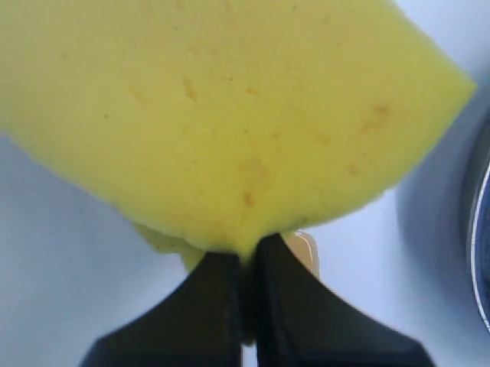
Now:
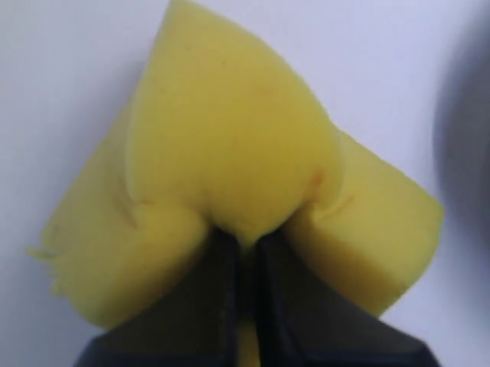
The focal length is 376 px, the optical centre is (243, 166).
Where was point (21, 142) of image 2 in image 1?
[73, 275]
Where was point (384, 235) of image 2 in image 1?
hidden
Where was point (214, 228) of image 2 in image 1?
moved
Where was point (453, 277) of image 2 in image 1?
[417, 320]
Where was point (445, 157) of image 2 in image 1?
[402, 236]
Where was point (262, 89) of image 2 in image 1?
hidden
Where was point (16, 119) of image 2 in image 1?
[67, 258]
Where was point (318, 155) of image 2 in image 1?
hidden
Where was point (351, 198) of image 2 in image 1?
hidden
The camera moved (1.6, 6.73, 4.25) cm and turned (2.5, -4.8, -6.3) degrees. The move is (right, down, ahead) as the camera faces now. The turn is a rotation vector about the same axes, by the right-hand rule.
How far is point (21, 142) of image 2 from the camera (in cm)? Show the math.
Same point in image 1: (73, 275)
Lens distortion: small
Corrected for the turn = (73, 275) rotated by (-2.5, 4.8, 6.3) degrees = (96, 272)
Shift in y = 272 - 142 = 130 px
Pixels from centre = 272 - 166 = 106 px
Depth = (focal length * move down - pixels from centre * move ahead) / shift = (376 * 6.73 - 106 * 4.25) / 130 = (2530.48 - 450.5) / 130 = 2079.98 / 130 = 16.0 cm
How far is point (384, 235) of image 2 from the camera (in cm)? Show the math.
Same point in image 1: hidden, so can't triangulate
Depth ~ 12.2 cm
